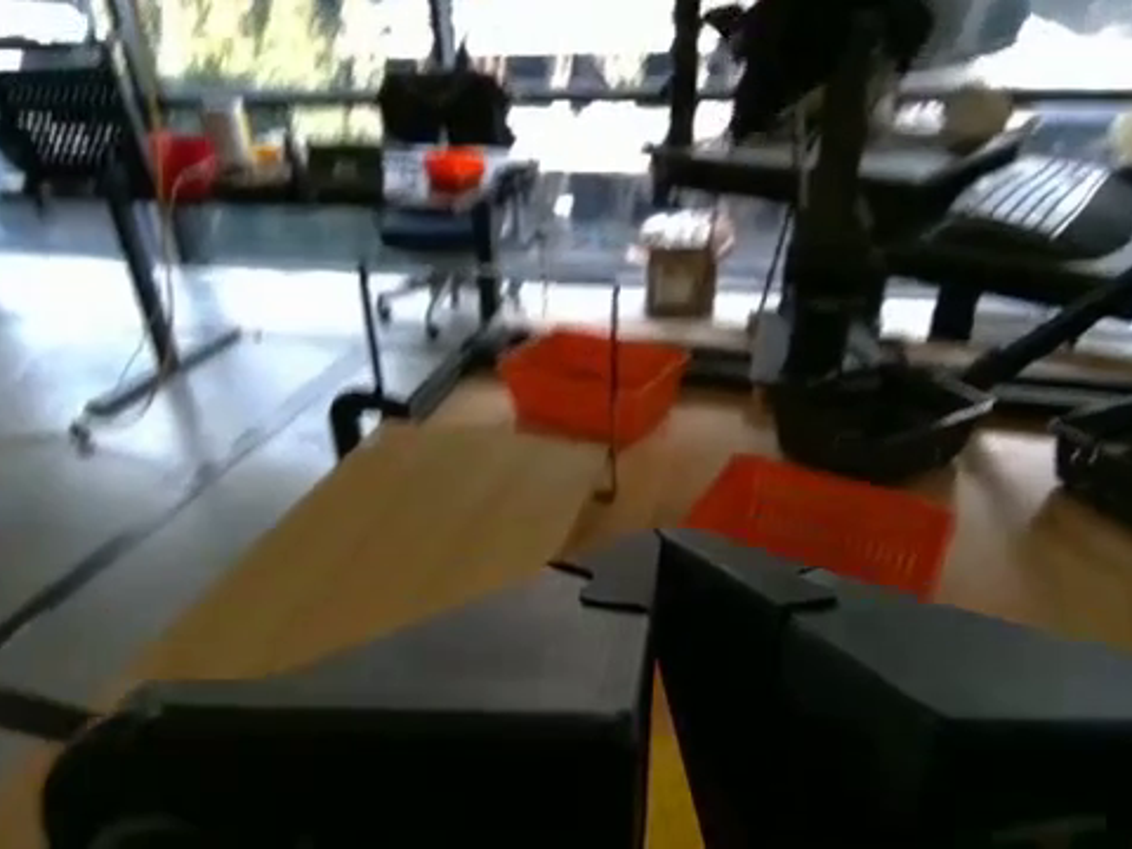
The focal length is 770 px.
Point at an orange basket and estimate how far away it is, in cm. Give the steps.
Location: (857, 529)
Endpoints: (711, 486), (942, 554)
Span in the image = sqrt((942 - 711)**2 + (554 - 486)**2) = 241 px
True span ~ 15.4 cm
Distance from the camera = focal length * true span / span in the image = 770 * 15.4 / 241 = 49.2 cm
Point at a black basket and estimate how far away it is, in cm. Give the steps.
Location: (838, 437)
Endpoints: (778, 442), (992, 407)
Span in the image = sqrt((992 - 778)**2 + (442 - 407)**2) = 217 px
True span ~ 17.7 cm
Distance from the camera = focal length * true span / span in the image = 770 * 17.7 / 217 = 62.8 cm
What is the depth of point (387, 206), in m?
2.272
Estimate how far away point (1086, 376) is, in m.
0.745
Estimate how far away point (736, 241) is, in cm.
342.9
